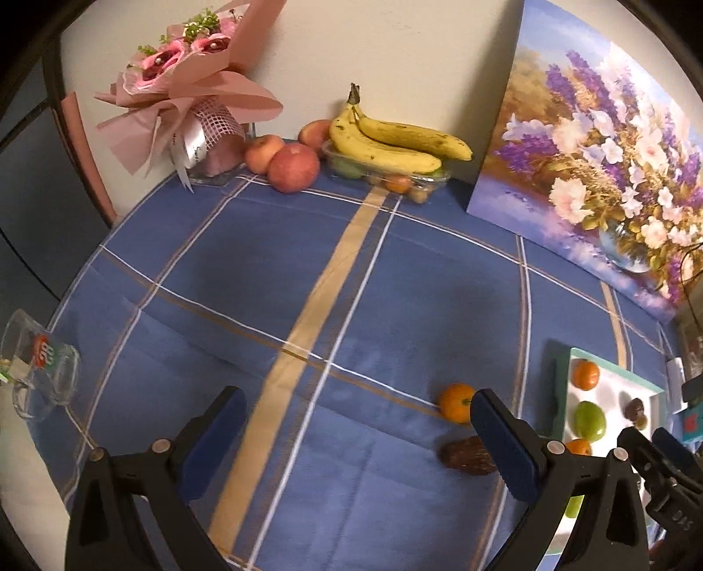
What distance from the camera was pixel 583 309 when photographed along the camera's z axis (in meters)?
0.298

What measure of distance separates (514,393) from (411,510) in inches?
6.14

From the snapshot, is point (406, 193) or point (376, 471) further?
point (406, 193)

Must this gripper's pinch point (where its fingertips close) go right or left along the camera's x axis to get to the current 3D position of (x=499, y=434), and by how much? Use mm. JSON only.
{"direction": "right", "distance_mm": 51}

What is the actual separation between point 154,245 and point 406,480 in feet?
1.393

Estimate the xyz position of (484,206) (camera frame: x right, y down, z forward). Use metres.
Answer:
(0.196, -0.156, 0.357)

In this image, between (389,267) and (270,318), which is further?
(389,267)

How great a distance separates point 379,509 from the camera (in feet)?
0.589

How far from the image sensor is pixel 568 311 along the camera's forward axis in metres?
0.293

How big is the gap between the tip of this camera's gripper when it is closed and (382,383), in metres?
0.114

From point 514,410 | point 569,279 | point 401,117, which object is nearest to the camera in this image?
point 514,410

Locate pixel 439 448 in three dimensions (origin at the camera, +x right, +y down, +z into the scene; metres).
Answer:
(0.074, 0.124, 0.209)

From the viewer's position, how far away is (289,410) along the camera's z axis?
8.60 inches

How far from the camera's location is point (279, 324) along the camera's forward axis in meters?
0.258

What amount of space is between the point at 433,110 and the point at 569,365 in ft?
1.351

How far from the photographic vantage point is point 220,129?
257 millimetres

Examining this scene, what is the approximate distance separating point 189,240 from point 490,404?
0.380 m

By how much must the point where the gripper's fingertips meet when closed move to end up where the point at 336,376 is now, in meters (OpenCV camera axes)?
(-0.017, 0.026, 0.107)

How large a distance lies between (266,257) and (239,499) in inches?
10.13

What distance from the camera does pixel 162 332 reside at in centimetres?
24.2

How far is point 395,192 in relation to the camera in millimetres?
380

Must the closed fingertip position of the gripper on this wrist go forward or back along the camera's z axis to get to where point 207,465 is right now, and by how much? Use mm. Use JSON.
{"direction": "back", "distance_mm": 63}

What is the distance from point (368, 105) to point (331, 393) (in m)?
0.435

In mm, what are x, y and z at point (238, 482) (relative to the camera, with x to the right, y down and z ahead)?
(-100, 148, 180)

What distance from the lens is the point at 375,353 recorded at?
25.1 centimetres

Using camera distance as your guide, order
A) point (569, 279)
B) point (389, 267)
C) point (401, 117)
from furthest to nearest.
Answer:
point (401, 117)
point (569, 279)
point (389, 267)

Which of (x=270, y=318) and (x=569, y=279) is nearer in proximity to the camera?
(x=270, y=318)
